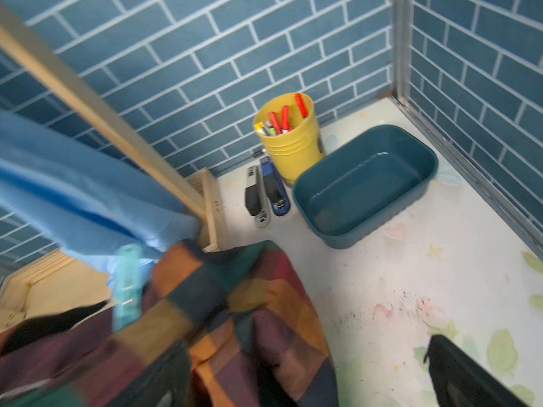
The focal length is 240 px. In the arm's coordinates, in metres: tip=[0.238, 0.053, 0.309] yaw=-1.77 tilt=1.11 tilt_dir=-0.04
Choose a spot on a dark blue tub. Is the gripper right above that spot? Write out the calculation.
Dark blue tub: pixel (369, 180)
Spot straight below the gripper: (371, 382)
Error right in the picture ~ 0.045 m
Error up in the picture ~ 0.328 m
Picture right, in the arm's axes = (cos(yaw), sin(yaw)) = (cos(-1.77), sin(-1.77)) = (-0.198, -0.980)
Picture up, in the arm's axes = (-sin(yaw), cos(yaw)) = (0.980, -0.198)
Move = error right * picture right + error up * picture up = 0.045 * (-0.198, -0.980) + 0.328 * (0.980, -0.198) = (0.313, -0.109) m
Goal = tip + move = (0.238, 0.053) + (0.313, -0.109) = (0.551, -0.056) m
Length of the move = sqrt(0.313**2 + (-0.109)**2) = 0.331 m
Lined up (within 0.02 m)? 0.331 >= 0.02, so no
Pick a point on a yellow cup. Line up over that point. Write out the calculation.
Yellow cup: pixel (294, 150)
Spot straight below the gripper: (371, 382)
Error right in the picture ~ -0.079 m
Error up in the picture ~ 0.329 m
Picture right, in the arm's axes = (cos(yaw), sin(yaw)) = (cos(-1.77), sin(-1.77)) = (-0.198, -0.980)
Picture up, in the arm's axes = (-sin(yaw), cos(yaw)) = (0.980, -0.198)
Move = error right * picture right + error up * picture up = -0.079 * (-0.198, -0.980) + 0.329 * (0.980, -0.198) = (0.338, 0.012) m
Goal = tip + move = (0.238, 0.053) + (0.338, 0.012) = (0.576, 0.065) m
Length of the move = sqrt(0.338**2 + 0.012**2) = 0.338 m
Lined up before the move (within 0.02 m)? 0.338 >= 0.02, so no
